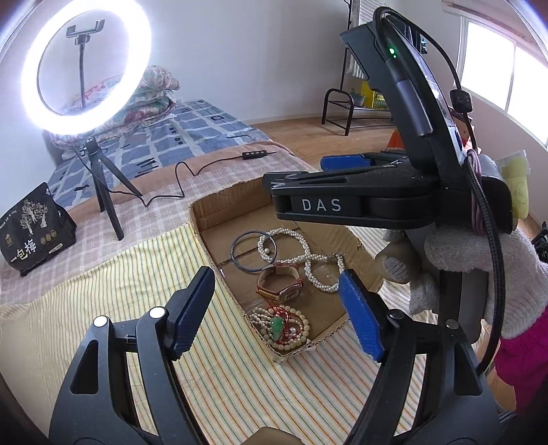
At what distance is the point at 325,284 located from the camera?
0.921ft

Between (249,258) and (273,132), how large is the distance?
150.7cm

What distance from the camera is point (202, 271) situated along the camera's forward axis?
10.6 centimetres

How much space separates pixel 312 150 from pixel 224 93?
0.842 m

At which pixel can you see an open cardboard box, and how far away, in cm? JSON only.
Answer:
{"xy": [223, 209], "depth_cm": 35.2}

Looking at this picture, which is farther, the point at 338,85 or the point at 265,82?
the point at 338,85

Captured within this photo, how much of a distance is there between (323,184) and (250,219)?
281 millimetres

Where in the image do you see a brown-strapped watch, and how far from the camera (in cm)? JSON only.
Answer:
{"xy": [289, 291], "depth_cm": 24.7}

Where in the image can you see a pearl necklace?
(310, 255)

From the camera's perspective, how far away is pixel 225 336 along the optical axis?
0.225 m

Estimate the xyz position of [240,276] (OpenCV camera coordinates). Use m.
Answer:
(-0.048, 0.086, 0.289)

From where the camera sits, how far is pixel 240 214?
0.376 meters

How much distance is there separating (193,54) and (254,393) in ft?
5.700

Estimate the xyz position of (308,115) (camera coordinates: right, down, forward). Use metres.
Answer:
(0.354, -1.045, 2.005)

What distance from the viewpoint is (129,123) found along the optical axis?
31.97 inches

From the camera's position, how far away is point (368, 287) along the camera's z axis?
0.259 m

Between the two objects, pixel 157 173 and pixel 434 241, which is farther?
pixel 157 173

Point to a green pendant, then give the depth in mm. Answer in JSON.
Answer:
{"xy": [277, 325], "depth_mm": 224}

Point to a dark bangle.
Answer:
(235, 253)

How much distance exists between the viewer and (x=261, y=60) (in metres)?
1.398

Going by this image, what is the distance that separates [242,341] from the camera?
223mm

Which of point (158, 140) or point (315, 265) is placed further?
point (158, 140)
